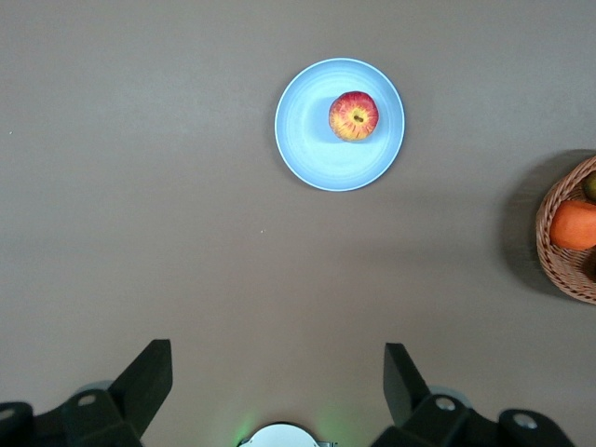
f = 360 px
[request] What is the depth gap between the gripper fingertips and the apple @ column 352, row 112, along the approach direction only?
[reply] The remaining forward travel before the fingers are even with the apple @ column 352, row 112 is 14.5 inches.
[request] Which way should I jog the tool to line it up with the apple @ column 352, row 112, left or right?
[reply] The side of the gripper that the apple @ column 352, row 112 is on is the right.
